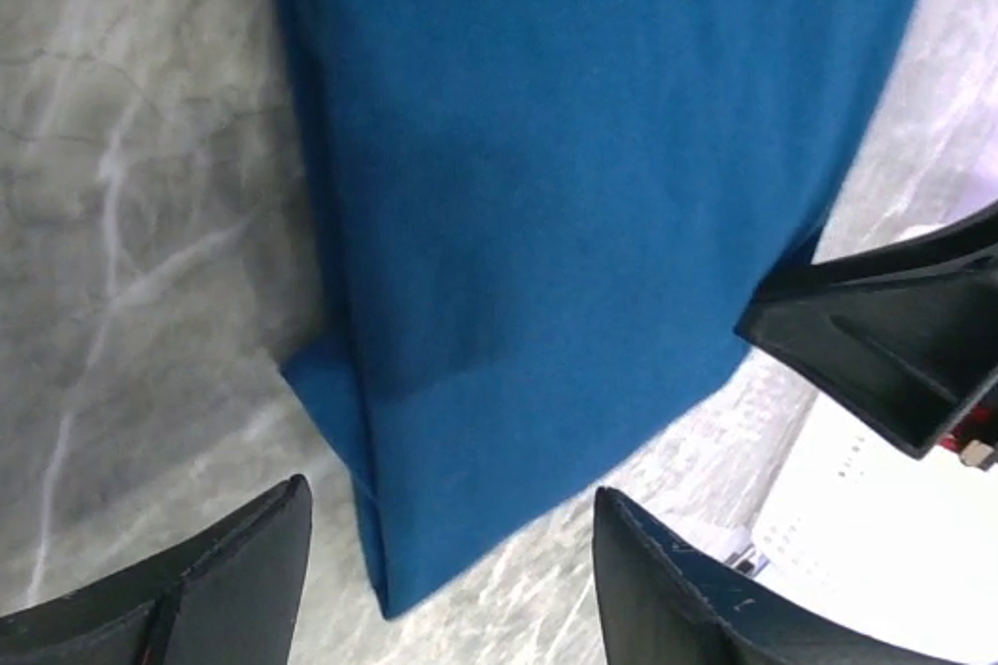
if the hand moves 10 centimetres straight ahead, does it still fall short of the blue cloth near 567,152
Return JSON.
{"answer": false}
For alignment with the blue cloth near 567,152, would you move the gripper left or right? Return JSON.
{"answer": "right"}
